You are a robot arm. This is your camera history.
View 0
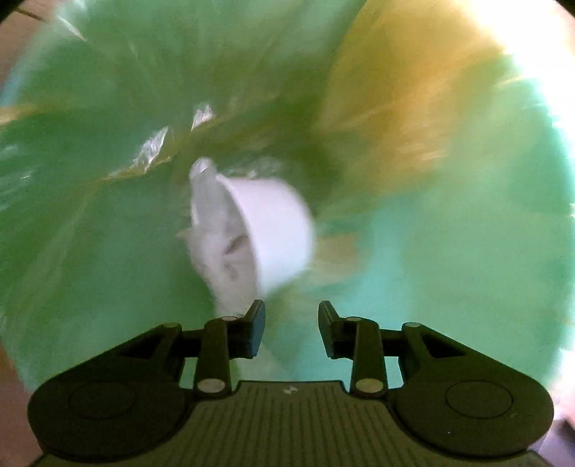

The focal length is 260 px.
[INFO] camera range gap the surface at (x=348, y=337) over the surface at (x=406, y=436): 6 cm
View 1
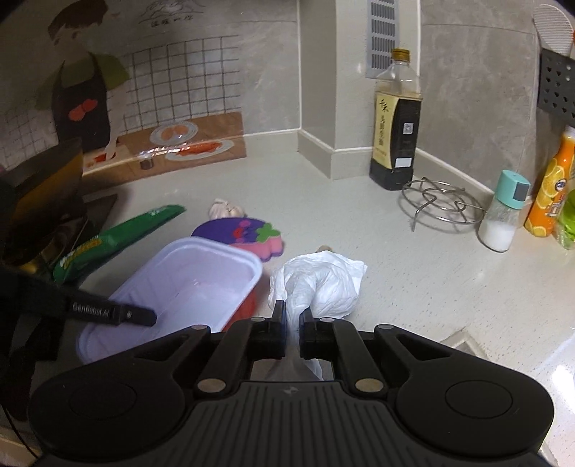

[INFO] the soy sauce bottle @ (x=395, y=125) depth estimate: 41 cm
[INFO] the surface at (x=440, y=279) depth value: 29 cm
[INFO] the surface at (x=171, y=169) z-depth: 59 cm
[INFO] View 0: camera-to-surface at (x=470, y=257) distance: 21 cm
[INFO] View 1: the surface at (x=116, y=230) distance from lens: 34 cm
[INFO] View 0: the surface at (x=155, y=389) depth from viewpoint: 5 cm
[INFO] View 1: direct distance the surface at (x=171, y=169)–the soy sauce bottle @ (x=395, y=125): 51 cm
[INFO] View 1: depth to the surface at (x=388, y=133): 43 cm
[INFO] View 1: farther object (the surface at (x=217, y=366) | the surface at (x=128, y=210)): the surface at (x=128, y=210)
